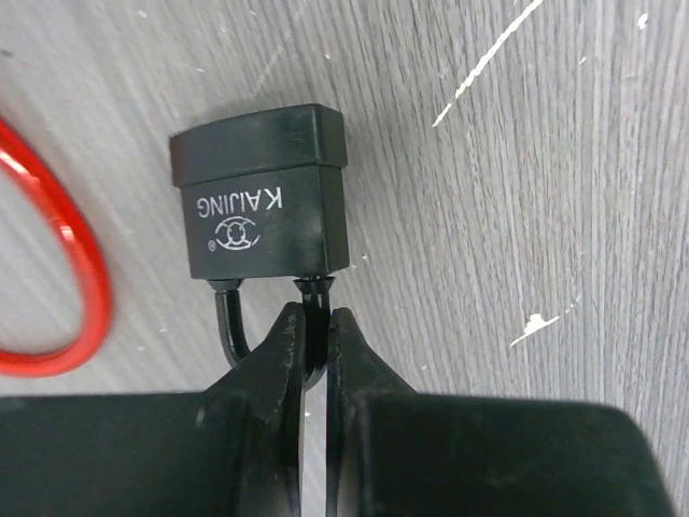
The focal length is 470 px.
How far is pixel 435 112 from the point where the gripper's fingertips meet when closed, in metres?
0.08

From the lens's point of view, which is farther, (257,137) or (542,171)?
(542,171)

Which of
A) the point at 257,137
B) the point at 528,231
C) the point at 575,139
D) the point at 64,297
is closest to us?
the point at 257,137

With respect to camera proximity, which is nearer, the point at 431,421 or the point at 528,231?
the point at 431,421

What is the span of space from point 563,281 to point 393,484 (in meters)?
0.17

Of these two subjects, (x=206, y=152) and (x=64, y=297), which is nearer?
(x=206, y=152)

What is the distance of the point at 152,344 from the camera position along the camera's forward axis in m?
0.24

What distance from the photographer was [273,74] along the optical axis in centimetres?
15.1

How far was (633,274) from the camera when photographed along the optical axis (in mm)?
177

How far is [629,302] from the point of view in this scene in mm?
185

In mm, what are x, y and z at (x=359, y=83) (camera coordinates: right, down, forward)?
(4, -56, 150)

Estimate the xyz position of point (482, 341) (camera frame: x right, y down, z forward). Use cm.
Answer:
(6.0, 3.6, 20.6)

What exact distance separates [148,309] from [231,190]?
115mm

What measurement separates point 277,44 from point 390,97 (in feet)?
0.13

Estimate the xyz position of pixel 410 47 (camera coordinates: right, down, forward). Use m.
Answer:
(0.020, -0.064, 0.142)

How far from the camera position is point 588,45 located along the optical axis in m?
0.14

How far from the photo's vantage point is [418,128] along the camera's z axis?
15.6cm

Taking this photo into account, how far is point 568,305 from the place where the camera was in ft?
0.62

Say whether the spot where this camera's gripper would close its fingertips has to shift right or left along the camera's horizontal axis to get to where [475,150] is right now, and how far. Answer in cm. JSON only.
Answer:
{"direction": "right", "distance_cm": 5.4}

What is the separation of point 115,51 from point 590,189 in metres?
0.17

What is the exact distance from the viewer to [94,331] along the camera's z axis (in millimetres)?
223

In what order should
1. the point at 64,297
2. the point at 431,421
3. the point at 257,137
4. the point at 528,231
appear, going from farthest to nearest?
the point at 64,297
the point at 528,231
the point at 257,137
the point at 431,421

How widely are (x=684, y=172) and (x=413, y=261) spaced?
92mm

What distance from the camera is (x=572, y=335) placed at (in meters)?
0.20

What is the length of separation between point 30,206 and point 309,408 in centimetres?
16.4

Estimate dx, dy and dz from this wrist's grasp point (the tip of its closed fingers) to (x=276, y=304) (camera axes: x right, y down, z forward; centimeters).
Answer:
(-2.0, 0.2, 6.0)

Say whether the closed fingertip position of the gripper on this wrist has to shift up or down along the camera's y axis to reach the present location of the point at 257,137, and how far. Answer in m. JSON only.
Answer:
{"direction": "up", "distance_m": 0.053}
